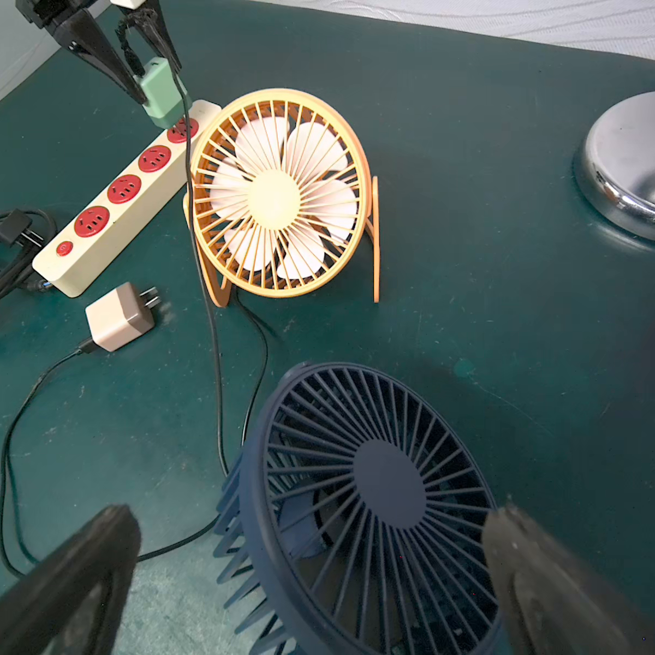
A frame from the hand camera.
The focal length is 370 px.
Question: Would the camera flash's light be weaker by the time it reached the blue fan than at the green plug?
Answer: no

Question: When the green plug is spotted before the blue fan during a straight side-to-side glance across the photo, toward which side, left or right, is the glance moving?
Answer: right

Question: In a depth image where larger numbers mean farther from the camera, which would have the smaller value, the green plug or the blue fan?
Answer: the blue fan

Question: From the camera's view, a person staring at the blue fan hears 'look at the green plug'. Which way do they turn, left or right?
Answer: left

